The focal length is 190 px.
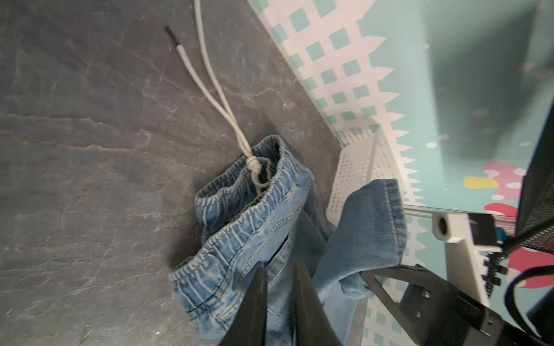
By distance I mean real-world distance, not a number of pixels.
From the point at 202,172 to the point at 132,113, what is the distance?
0.094 metres

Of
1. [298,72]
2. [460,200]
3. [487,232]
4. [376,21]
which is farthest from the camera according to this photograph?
[460,200]

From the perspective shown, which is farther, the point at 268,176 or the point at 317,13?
the point at 317,13

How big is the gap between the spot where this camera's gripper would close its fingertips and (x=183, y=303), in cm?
17.1

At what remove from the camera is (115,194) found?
0.617 ft

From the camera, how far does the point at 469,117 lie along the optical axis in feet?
1.273

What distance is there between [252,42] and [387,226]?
318 millimetres

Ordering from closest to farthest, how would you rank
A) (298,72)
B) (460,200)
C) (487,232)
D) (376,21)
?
(487,232)
(376,21)
(298,72)
(460,200)

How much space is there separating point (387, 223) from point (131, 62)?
32.2 centimetres

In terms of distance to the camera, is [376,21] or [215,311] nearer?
[215,311]

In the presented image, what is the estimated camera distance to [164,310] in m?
0.218

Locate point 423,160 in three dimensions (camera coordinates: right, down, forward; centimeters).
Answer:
(40.0, -2.2, 53.7)

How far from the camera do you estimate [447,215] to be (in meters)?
0.223

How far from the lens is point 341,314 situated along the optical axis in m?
0.490

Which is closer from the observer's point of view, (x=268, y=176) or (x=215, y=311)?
(x=215, y=311)

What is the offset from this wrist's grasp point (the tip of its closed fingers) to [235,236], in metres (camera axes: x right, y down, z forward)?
(-0.052, 0.025, 0.134)

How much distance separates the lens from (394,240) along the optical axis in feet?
0.715

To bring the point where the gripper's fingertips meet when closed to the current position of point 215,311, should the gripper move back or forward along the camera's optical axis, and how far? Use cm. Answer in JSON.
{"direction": "forward", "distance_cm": 11.3}

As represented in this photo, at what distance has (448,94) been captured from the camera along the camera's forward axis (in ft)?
1.196

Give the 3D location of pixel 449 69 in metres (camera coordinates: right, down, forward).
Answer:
(0.292, -0.158, 0.330)

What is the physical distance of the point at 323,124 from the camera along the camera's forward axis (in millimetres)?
470

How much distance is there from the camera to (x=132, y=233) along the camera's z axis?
19.7cm

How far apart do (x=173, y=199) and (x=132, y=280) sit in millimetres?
83

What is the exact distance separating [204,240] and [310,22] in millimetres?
368

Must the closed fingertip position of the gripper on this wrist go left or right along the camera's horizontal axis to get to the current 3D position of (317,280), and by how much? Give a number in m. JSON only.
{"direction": "right", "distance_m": 0.050}

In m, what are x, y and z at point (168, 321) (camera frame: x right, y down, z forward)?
(-0.126, 0.163, 0.221)

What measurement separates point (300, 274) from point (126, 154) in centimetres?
20.3
